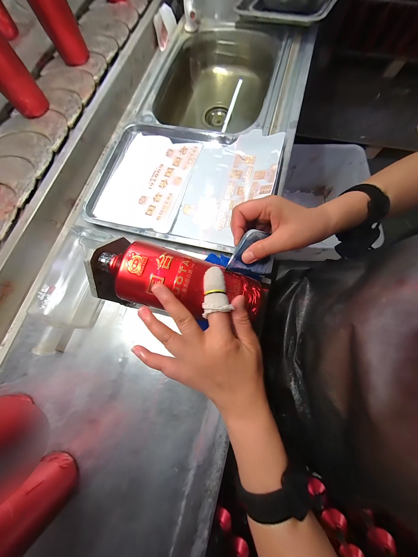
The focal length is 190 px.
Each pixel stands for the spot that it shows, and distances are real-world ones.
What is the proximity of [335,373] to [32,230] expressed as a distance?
57.7 centimetres

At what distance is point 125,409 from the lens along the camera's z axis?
11.77 inches

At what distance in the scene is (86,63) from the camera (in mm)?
498

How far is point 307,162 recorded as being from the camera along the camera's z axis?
100.8cm

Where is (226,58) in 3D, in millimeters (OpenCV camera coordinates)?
(58, -719, 606)

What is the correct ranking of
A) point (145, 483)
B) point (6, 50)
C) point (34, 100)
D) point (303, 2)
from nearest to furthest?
point (145, 483)
point (6, 50)
point (34, 100)
point (303, 2)

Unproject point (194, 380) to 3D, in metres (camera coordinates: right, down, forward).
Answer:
(-0.016, 0.112, 0.204)

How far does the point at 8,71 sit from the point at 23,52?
0.213m

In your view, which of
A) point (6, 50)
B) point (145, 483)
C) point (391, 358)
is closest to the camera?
point (391, 358)

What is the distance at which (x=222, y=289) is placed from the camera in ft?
0.683

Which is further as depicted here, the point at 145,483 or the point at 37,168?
the point at 37,168

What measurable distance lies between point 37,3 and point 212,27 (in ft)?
1.410

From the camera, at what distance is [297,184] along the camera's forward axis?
3.717 feet

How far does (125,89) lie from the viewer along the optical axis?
1.661 ft

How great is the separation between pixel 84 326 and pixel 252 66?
891 mm

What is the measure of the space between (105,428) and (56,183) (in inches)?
19.09

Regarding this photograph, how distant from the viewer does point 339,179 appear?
3.481 feet

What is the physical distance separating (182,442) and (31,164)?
0.634 metres

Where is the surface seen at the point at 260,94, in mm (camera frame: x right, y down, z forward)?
(158, -568, 572)

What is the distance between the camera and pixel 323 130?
3.691 ft

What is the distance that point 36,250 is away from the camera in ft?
1.307

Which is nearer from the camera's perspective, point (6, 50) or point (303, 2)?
point (6, 50)
